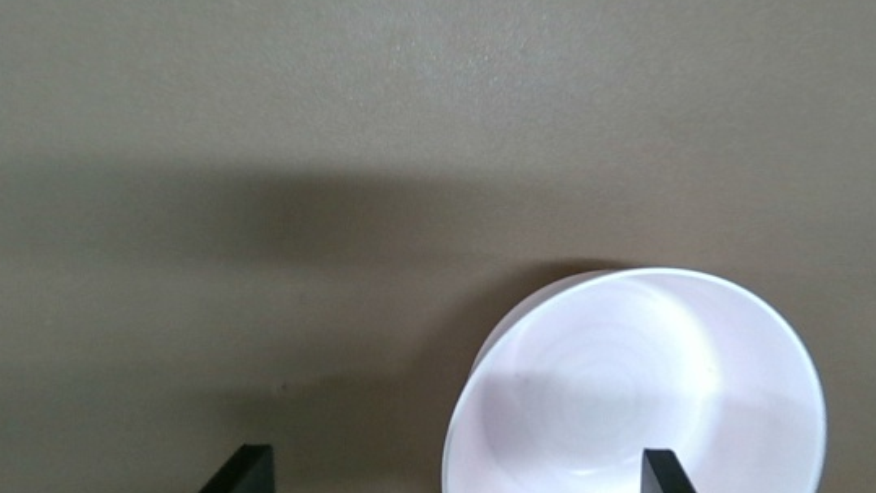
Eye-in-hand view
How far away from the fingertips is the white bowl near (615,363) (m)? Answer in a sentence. Right now, the white bowl near (615,363) is 0.085m from the gripper tips.
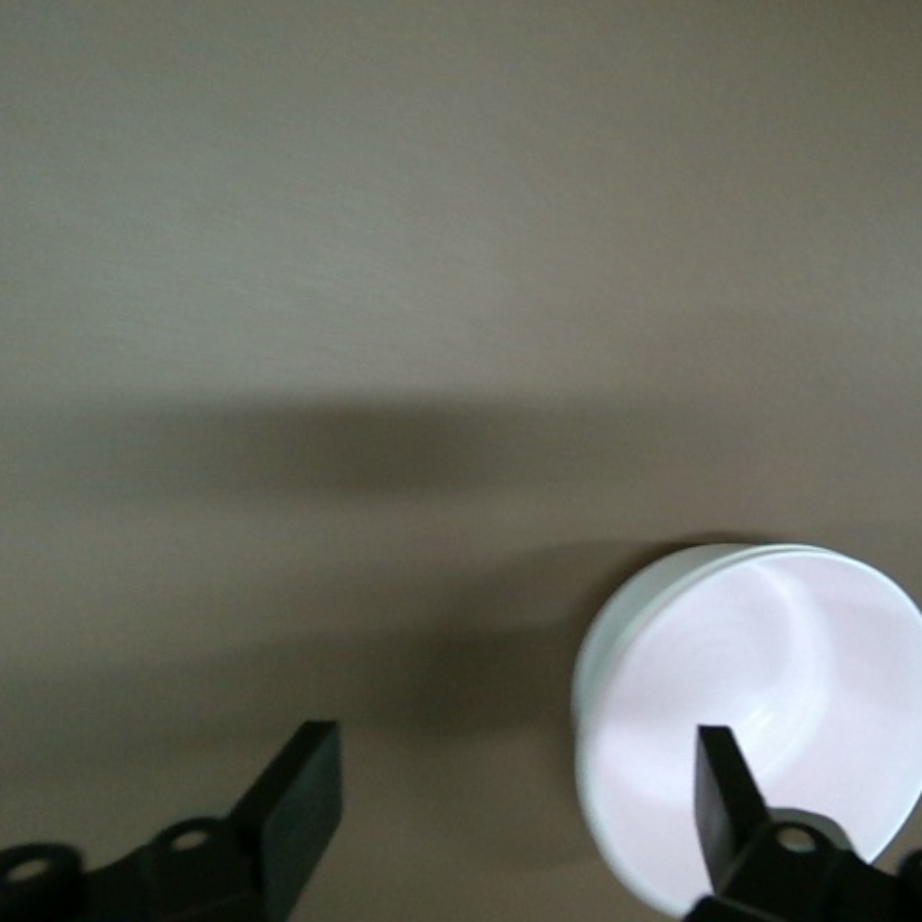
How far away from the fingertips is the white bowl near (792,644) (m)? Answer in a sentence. Right now, the white bowl near (792,644) is 0.132m from the gripper tips.
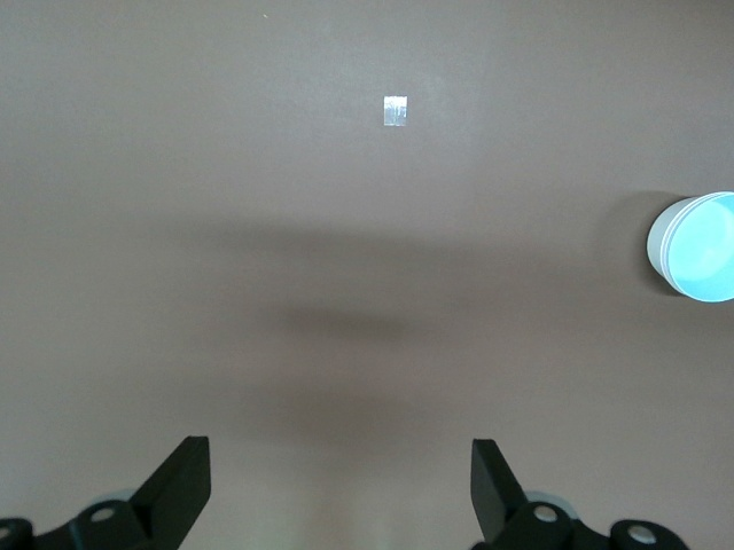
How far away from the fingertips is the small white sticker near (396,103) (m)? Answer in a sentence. Right now, the small white sticker near (396,103) is 0.400m from the gripper tips.
